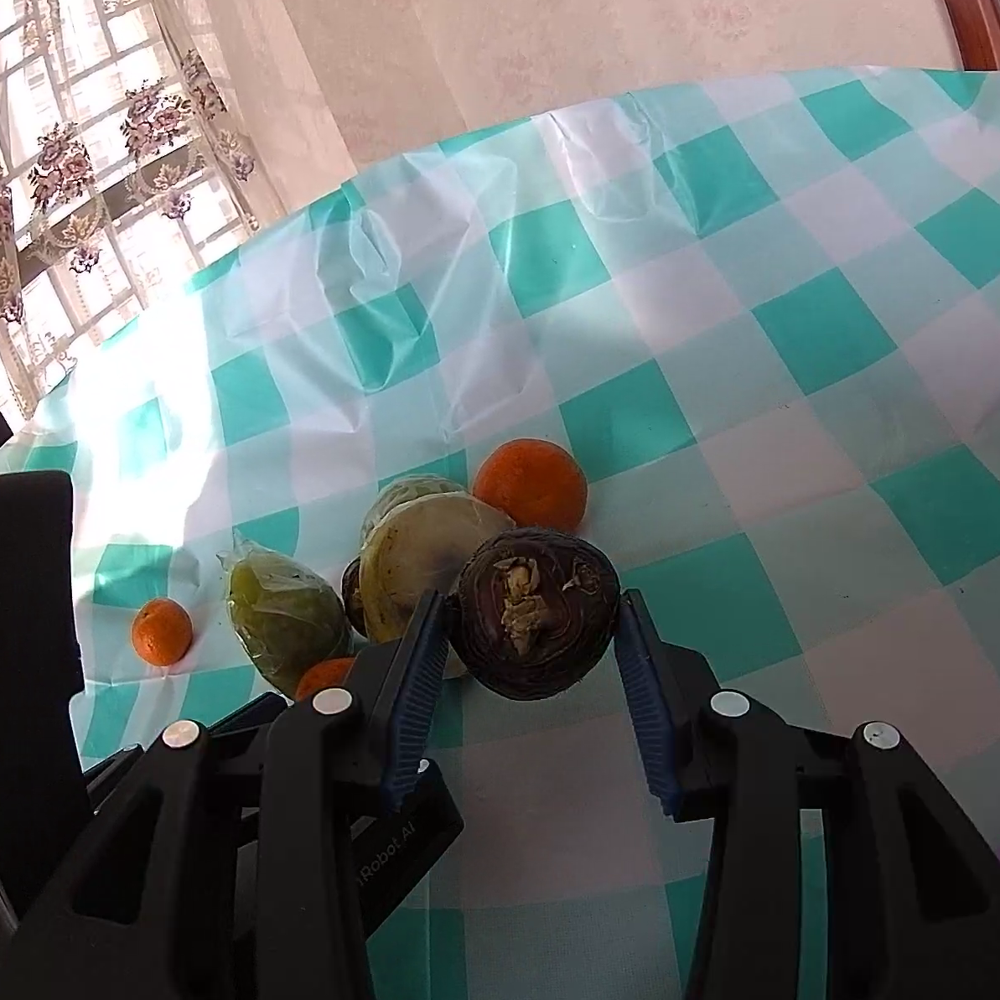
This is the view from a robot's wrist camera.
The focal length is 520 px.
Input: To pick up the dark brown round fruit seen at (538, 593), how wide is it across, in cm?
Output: 3.6 cm.
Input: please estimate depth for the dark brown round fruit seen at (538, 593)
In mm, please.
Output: 110 mm.
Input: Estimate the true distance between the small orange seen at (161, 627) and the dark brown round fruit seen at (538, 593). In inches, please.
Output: 9.7 in.
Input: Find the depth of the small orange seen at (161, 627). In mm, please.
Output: 227 mm.
